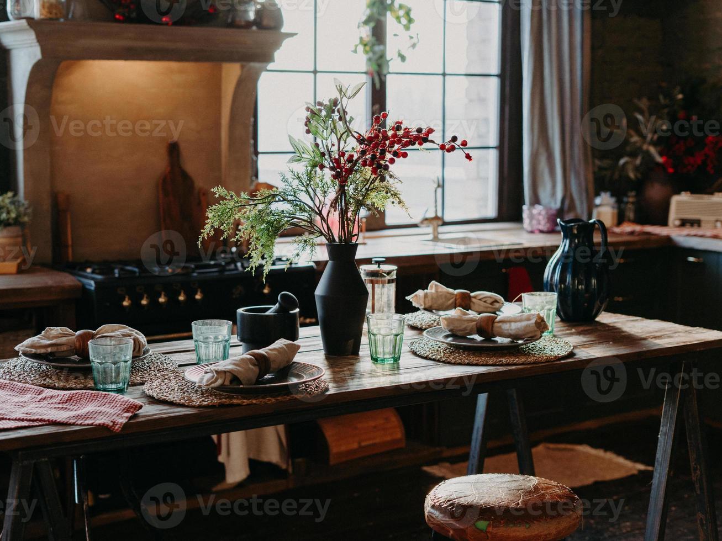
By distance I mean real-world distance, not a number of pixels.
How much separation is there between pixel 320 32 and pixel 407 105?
614mm

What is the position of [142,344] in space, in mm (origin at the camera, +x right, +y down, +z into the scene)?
(-514, 175, 2022)

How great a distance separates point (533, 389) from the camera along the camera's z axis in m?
4.12

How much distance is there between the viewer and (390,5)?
4213mm

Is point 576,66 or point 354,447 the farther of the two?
point 576,66

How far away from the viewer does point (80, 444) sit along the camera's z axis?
61.7 inches

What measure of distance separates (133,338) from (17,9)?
1.71 m

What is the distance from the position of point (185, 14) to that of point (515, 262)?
5.90 feet

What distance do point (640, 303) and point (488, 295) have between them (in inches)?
83.9

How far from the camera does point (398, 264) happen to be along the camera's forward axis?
12.0 ft

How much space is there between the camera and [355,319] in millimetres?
2139

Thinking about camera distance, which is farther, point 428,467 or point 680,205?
point 680,205

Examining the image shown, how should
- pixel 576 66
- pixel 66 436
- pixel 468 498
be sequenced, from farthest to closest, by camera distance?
1. pixel 576 66
2. pixel 468 498
3. pixel 66 436

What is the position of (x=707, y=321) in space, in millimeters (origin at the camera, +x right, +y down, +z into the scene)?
(1693, 250, 4247)

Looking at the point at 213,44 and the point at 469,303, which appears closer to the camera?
the point at 469,303

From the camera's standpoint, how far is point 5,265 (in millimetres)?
3204

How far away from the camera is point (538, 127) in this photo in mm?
4627

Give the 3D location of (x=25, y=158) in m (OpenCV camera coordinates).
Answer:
(-1.29, -0.43, 3.31)

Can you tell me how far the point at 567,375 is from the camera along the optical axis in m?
2.12

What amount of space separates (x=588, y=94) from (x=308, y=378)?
342cm

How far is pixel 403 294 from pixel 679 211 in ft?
5.98

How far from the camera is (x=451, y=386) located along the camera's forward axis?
195 centimetres

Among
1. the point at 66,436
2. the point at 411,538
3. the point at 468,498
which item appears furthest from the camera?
the point at 411,538
